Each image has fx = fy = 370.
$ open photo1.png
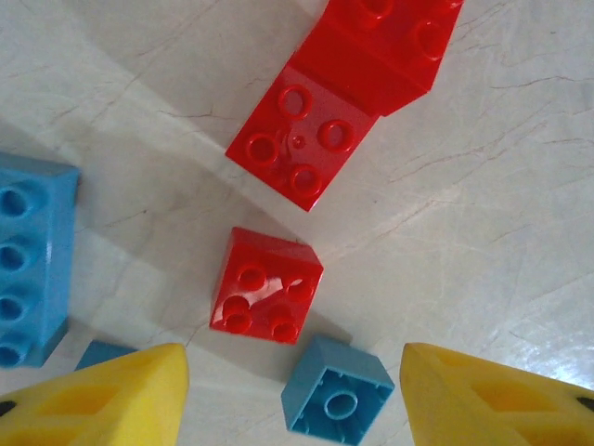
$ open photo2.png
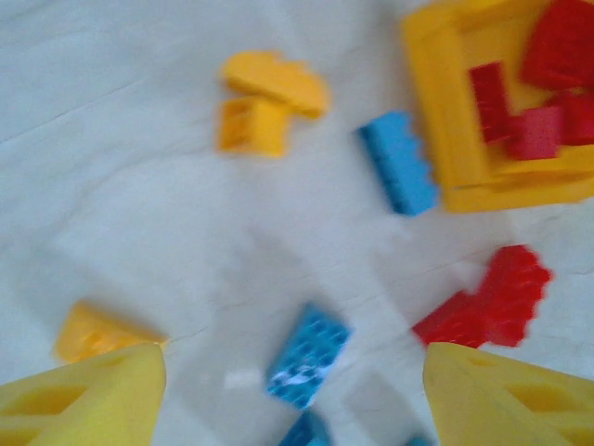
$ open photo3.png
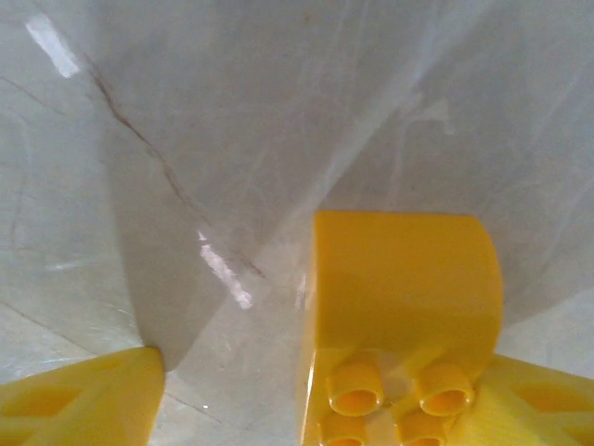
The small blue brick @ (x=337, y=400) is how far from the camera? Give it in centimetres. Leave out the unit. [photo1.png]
14.2
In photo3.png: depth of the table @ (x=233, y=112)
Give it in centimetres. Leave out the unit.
5.8
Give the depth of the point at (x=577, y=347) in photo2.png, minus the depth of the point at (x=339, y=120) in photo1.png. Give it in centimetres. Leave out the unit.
17.3
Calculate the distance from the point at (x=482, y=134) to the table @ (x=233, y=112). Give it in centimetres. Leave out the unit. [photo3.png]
4.1
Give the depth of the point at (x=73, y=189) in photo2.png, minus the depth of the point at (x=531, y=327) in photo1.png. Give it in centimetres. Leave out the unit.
5.7
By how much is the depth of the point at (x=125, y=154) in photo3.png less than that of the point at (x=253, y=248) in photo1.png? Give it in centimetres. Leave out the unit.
5.6
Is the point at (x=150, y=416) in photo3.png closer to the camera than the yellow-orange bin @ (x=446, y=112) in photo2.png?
Yes
